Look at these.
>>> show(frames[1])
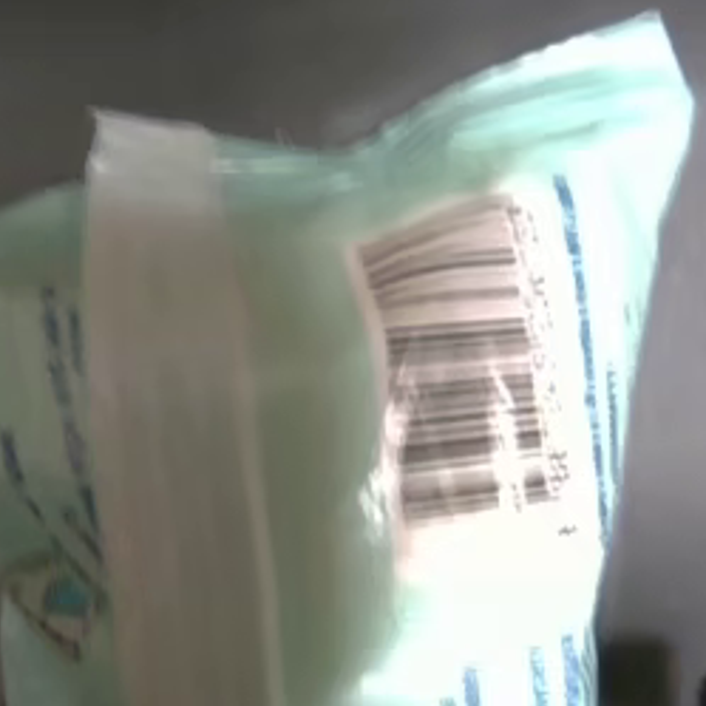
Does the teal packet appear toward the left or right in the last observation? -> left
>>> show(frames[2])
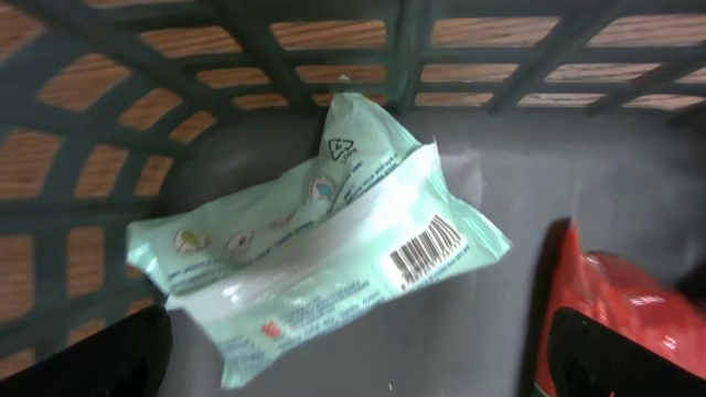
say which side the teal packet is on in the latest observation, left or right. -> left
